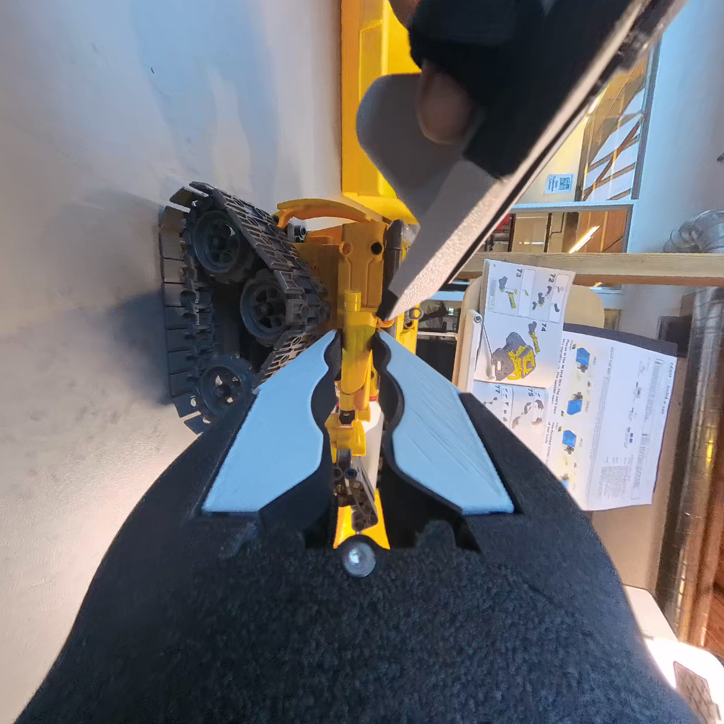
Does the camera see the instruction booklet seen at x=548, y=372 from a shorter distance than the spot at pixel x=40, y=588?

no

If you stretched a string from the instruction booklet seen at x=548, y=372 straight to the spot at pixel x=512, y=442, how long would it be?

45.6 centimeters

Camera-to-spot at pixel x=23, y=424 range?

11.3 centimeters

